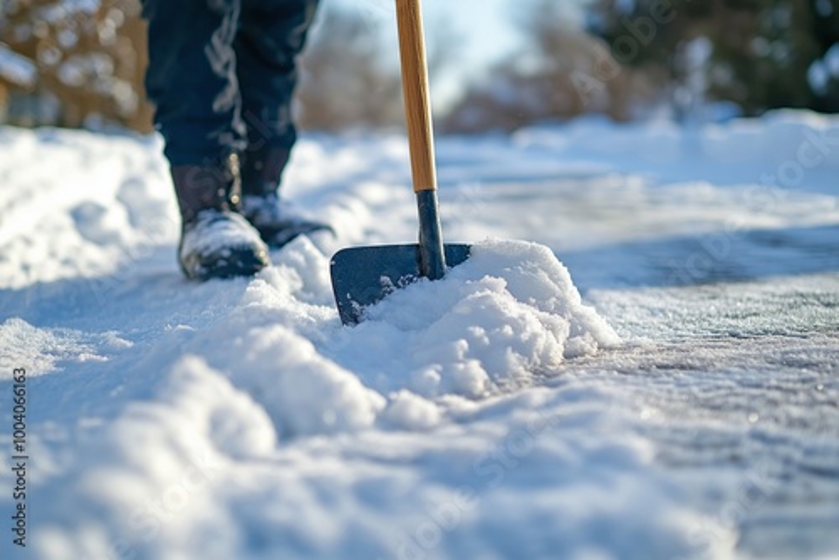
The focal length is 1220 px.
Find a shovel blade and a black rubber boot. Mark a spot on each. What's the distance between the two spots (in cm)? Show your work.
Shovel blade: at (378, 274), depth ~ 215.6 cm
Black rubber boot: at (215, 225), depth ~ 261.5 cm
Gap across the image ~ 38.1 cm
Depth gap = 261.5 - 215.6 = 45.9 cm
Total distance = sqrt(gap across the image**2 + depth gap**2) = sqrt(38.1**2 + 45.9**2) = 59.7 cm
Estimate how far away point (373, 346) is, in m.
1.972
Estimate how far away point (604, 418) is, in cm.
175.2
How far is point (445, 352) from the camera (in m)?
1.919
